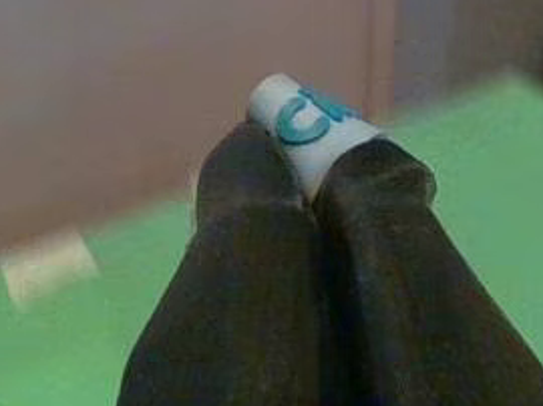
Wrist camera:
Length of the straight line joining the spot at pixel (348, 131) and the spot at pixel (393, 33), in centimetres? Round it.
95
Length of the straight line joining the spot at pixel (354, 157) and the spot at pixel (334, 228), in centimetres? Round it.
1
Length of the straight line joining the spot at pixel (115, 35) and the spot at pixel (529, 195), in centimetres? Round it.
50
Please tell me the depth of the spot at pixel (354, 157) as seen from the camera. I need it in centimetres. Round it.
9
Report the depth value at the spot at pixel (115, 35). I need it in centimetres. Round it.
84
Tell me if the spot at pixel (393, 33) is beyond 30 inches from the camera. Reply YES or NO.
YES
